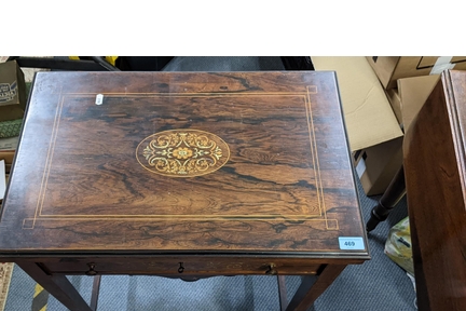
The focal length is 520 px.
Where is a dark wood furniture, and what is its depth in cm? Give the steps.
Position in the image: (182, 181)
Endpoints: (11, 181), (354, 181)
Apparent size = 354 - 11 = 343 px
Physical size ≈ 60.0 cm
Depth = focal length × physical size / apparent size = 520 × 60.0 / 343 = 91.0 cm
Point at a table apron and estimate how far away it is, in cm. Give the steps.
Position in the image: (180, 266)
Endpoints: (33, 259), (323, 266)
Apparent size = √((323 - 33)² + (266 - 259)²) = 290 px
Physical size ≈ 50.1 cm
Depth = focal length × physical size / apparent size = 520 × 50.1 / 290 = 89.8 cm
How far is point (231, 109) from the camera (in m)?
0.96
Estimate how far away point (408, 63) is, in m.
1.15
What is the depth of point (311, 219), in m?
0.86
